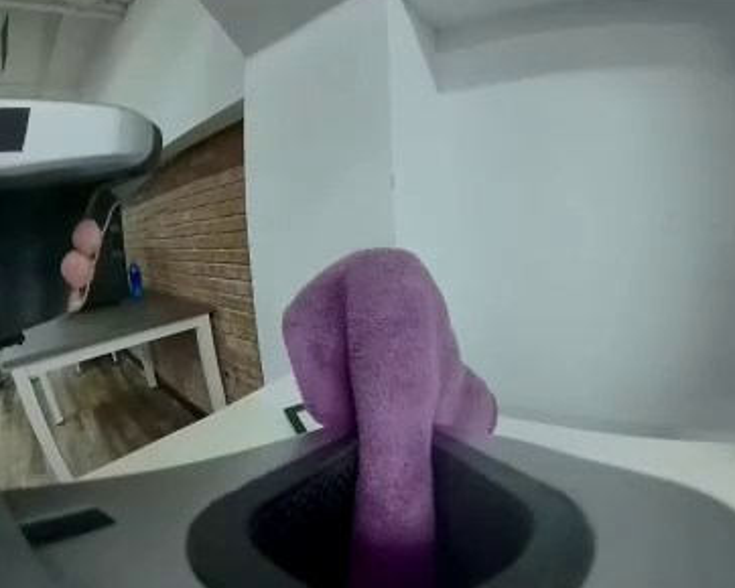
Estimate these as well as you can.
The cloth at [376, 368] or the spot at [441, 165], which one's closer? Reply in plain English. Of the spot at [441, 165] and the cloth at [376, 368], the one in front from the camera's view is the cloth at [376, 368].
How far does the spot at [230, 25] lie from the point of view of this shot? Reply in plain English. Seen from the camera, the spot at [230, 25] lies at a depth of 0.531 m.
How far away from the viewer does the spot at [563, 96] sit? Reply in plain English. From the lens, the spot at [563, 96] is about 0.414 m away.
